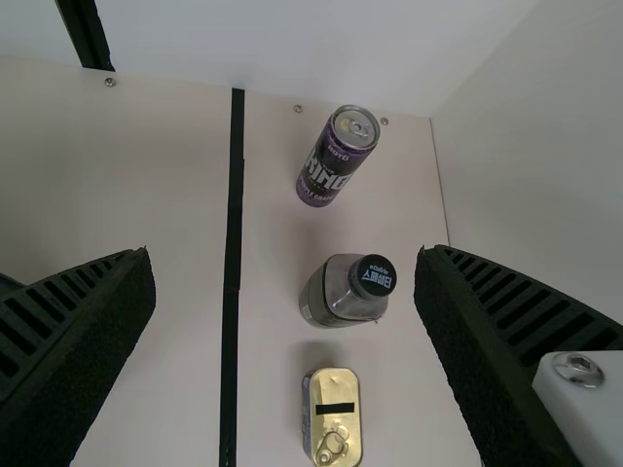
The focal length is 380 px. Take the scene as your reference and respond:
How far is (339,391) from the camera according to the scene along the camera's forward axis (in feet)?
1.339

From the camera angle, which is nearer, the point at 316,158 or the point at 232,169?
the point at 316,158

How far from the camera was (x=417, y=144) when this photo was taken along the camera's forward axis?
61.0 cm

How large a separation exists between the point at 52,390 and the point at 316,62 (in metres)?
0.519

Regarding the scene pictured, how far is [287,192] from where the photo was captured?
0.520 m

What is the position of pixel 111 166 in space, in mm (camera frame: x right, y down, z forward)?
(-247, -81, 467)

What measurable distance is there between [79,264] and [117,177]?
0.370 ft

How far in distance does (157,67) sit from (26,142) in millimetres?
184

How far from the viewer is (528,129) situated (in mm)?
441

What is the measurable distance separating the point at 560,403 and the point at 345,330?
0.432 meters

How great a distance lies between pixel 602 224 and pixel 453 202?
0.225 meters

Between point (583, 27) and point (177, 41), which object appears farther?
point (177, 41)

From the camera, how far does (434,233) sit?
1.849 feet

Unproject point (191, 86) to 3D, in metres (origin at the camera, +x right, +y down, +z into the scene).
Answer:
(-0.170, -0.206, 0.534)

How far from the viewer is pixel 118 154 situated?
474 mm

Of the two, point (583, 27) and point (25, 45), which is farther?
point (25, 45)

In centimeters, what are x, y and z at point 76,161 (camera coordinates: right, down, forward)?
(-28.5, -8.7, 45.8)

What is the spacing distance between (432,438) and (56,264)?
1.581 ft

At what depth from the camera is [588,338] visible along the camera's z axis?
2.80 inches

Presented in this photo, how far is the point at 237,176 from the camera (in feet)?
1.665

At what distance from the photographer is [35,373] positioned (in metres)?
0.066
